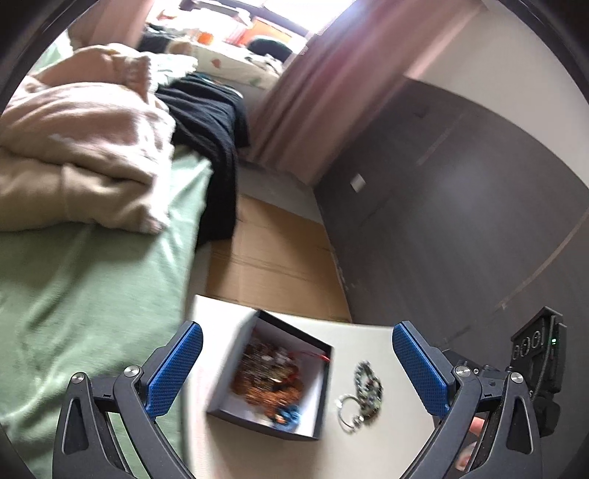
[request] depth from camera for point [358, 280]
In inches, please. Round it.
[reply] 43
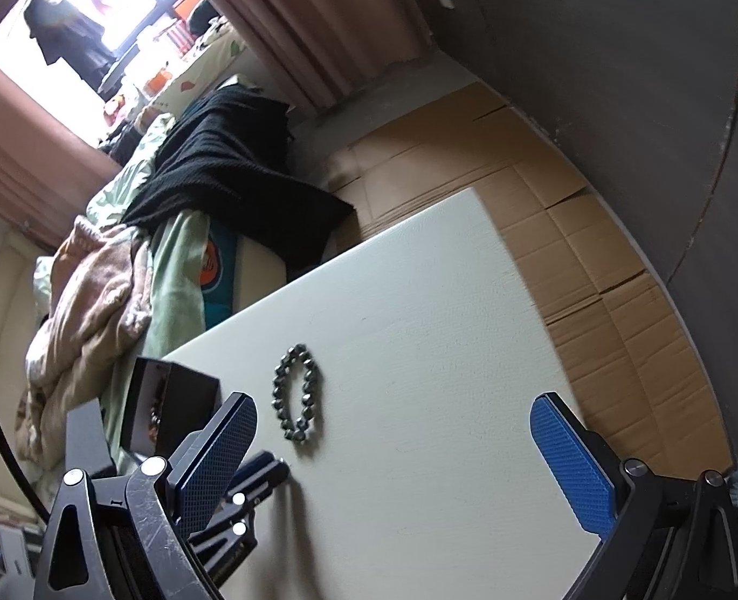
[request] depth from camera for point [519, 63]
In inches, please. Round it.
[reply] 25
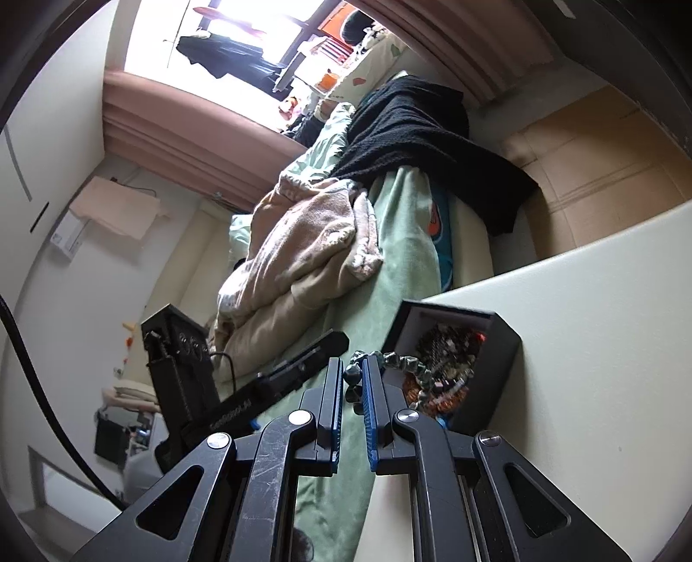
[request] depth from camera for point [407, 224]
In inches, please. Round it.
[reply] 17
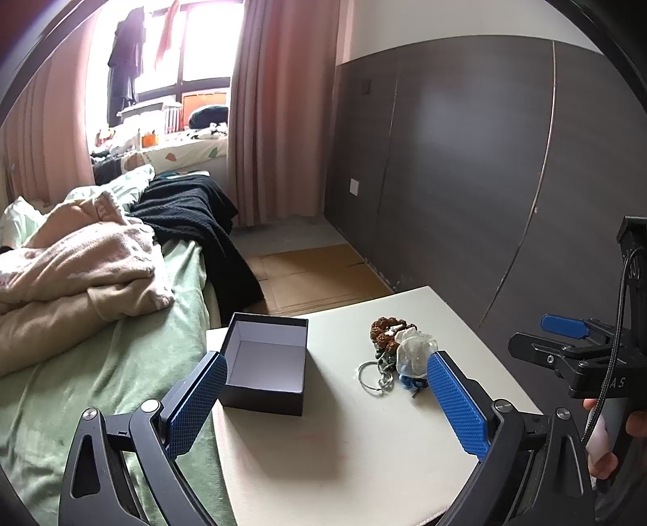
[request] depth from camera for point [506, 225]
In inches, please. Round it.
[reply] 23
